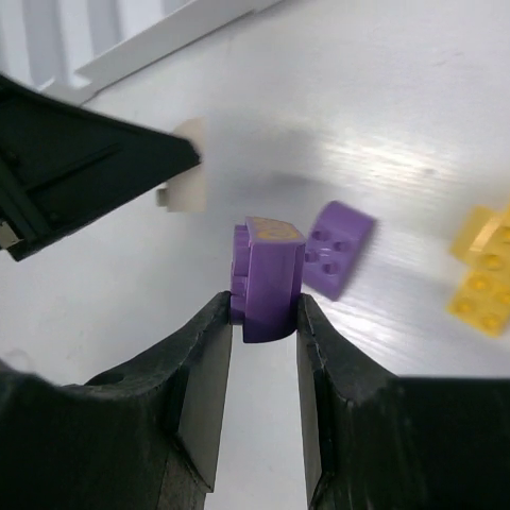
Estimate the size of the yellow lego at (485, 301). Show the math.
Physical span: about 3.1 cm
Edge pixels: (471, 325), (498, 280)
Span in the image = sqrt((498 - 471)^2 + (325 - 280)^2) = 52 px
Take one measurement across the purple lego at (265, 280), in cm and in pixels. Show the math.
Physical span: about 2.3 cm
Edge pixels: (231, 278), (301, 284)
Span in the image = sqrt((301 - 231)^2 + (284 - 278)^2) = 70 px
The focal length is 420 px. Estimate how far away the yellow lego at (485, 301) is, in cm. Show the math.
Depth = focal length * physical span / span in the image = 420 * 3.1 / 52 = 25.0 cm
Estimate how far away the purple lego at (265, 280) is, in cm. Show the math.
Depth = focal length * physical span / span in the image = 420 * 2.3 / 70 = 13.8 cm
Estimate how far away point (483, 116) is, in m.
0.243
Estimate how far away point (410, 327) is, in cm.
26.5
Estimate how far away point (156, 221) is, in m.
0.362
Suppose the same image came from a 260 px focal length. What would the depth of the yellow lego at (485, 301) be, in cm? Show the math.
Depth = focal length * physical span / span in the image = 260 * 3.1 / 52 = 15.5 cm
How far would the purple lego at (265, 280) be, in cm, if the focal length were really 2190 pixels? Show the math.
Depth = focal length * physical span / span in the image = 2190 * 2.3 / 70 = 72.0 cm
